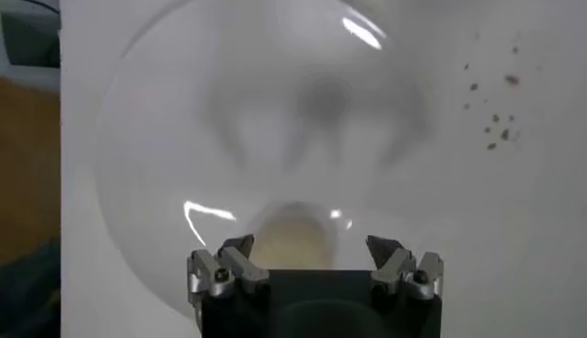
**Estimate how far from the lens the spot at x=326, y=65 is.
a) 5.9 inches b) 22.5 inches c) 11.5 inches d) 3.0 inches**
c

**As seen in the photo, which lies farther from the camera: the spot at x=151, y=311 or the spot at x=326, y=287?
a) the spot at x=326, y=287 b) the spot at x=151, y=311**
b

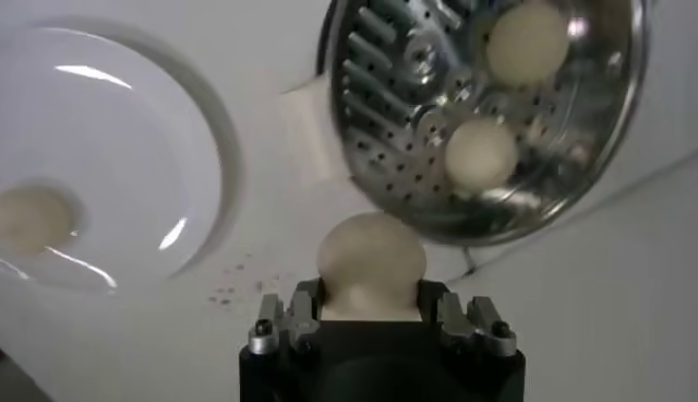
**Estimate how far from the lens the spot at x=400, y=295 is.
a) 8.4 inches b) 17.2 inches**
a

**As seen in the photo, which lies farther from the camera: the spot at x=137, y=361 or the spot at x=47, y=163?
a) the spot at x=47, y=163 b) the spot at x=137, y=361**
b

